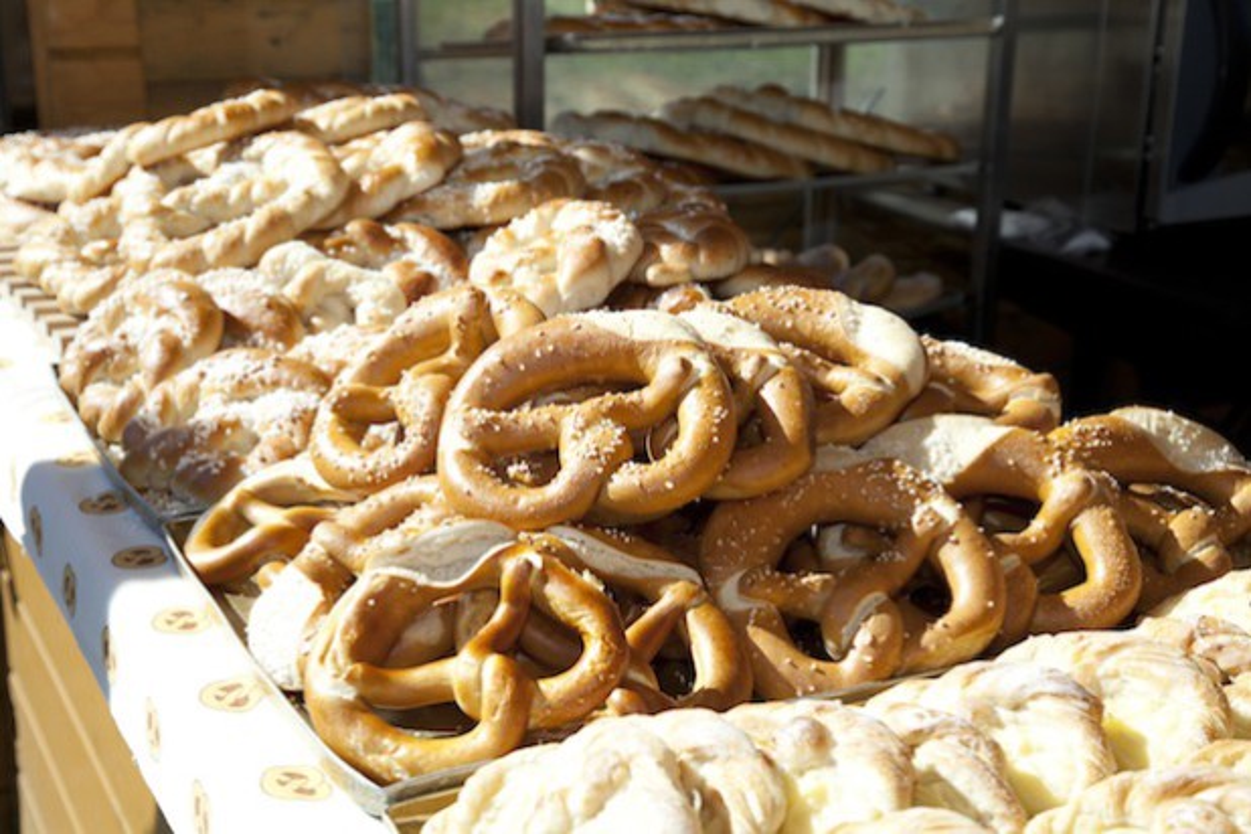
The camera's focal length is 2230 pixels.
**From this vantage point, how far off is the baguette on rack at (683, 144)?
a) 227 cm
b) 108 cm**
a

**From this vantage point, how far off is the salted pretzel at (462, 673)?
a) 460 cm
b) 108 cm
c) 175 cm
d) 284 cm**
b

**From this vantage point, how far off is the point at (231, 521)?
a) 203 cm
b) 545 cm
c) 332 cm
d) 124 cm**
d

